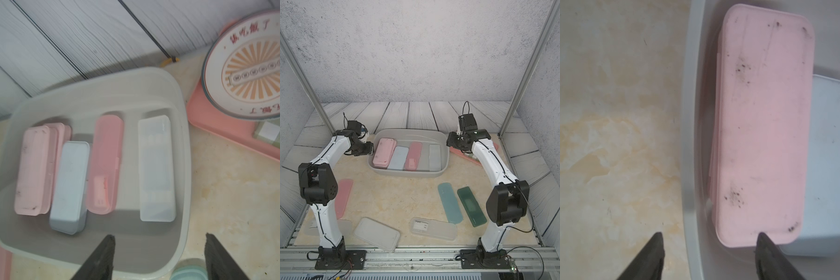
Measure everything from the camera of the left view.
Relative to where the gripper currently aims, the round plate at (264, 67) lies 0.190m to the right and 0.081m up.
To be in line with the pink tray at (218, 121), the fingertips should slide 0.113m to the right.
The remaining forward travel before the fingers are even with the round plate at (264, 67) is 0.261m.
